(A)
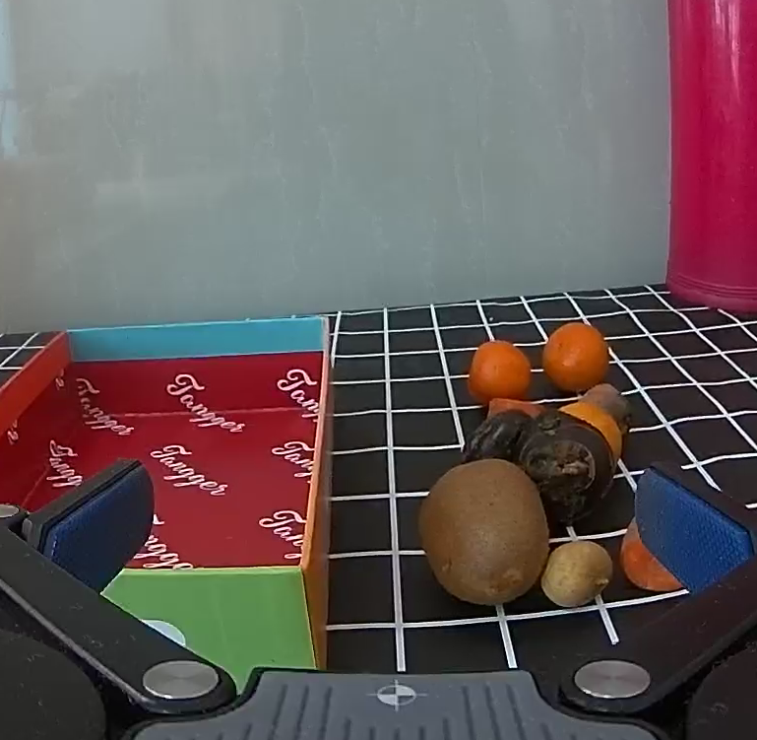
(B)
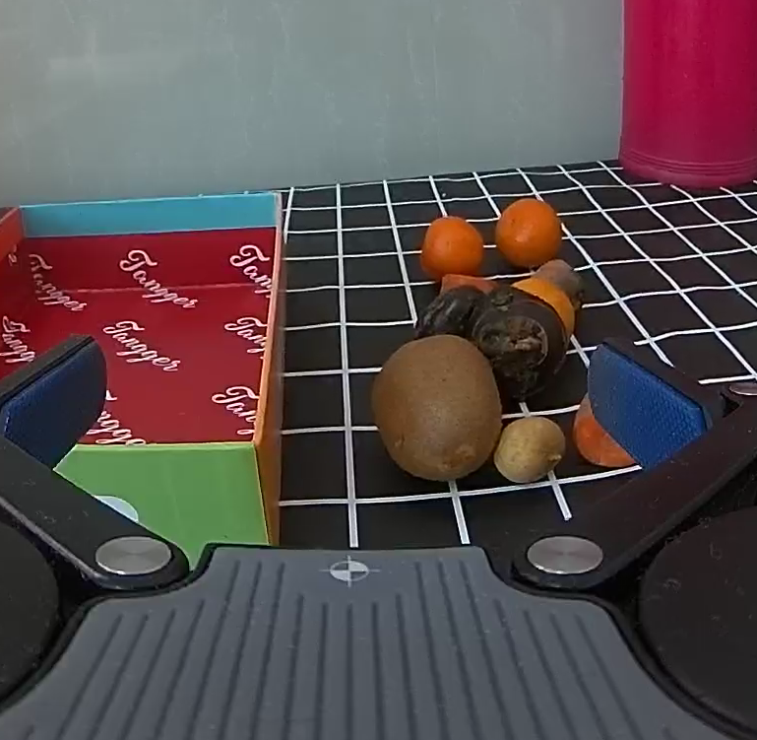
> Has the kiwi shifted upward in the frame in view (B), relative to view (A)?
Yes.
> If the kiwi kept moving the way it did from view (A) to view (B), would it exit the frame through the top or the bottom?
The top.
